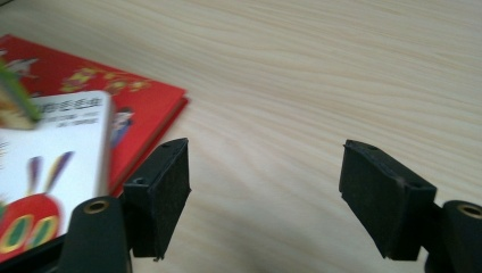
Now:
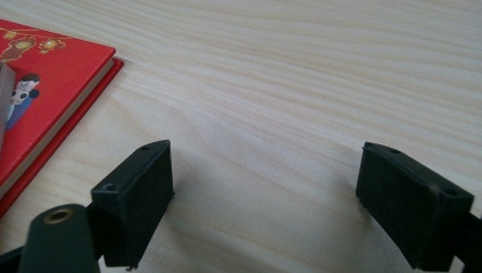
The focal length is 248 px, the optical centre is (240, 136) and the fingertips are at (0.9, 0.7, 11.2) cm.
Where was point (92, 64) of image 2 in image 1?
[169, 101]
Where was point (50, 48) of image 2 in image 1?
[139, 87]
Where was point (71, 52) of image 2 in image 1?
[153, 91]
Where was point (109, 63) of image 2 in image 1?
[181, 101]
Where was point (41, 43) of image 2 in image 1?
[132, 83]
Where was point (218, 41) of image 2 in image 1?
[263, 87]
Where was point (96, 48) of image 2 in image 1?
[171, 88]
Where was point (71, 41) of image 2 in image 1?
[153, 83]
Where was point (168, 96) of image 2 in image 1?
[225, 129]
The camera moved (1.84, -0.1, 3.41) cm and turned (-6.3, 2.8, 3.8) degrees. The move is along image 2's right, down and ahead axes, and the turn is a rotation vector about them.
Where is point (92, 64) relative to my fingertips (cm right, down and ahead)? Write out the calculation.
In image 1: (169, 101)
Lens distortion: small
Corrected for the turn = (169, 101) rotated by (6.3, -2.8, -3.8) degrees = (151, 77)
Disparity in x = 151 − 92 = 59 px
Pixels from centre = 151 − 240 = -89 px
Depth = (focal length × move right − pixels from centre × move ahead) / disparity = (248 × 1.84 − (-89) × 3.41) / 59 = (456.32 − (-303.49)) / 59 = 759.81 / 59 = 12.9 cm
Right of the camera = (x − centre x) × depth / focal length = (92 − 240) × 12.9 / 248 = -7.7 cm
Down from the camera = (y − centre y) × depth / focal length = (64 − 136) × 12.9 / 248 = -3.7 cm
Offset = (right, down, depth) − fingertips = (-7.7, -3.7, 12.9) − (0.9, 0.7, 11.2) = (-8.6, -4.4, 1.7) cm
Between the fingers? no
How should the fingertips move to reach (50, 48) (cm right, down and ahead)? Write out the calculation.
In image 1: (139, 87)
Lens distortion: small
Corrected for the turn = (139, 87) rotated by (6.3, -2.8, -3.8) degrees = (117, 64)
Disparity in x = 117 − 50 = 67 px
Pixels from centre = 117 − 240 = -123 px
Depth = (focal length × move right − pixels from centre × move ahead) / disparity = (248 × 1.84 − (-123) × 3.41) / 67 = (456.32 − (-419.43)) / 67 = 875.75 / 67 = 13.1 cm
Right of the camera ≈ -10.2 cm
Down from the camera ≈ -4.7 cm
Offset = (right, down, depth) − fingertips = (-10.2, -4.7, 13.1) − (0.9, 0.7, 11.2) = (-11.1, -5.4, 1.9) cm
Between the fingers? no
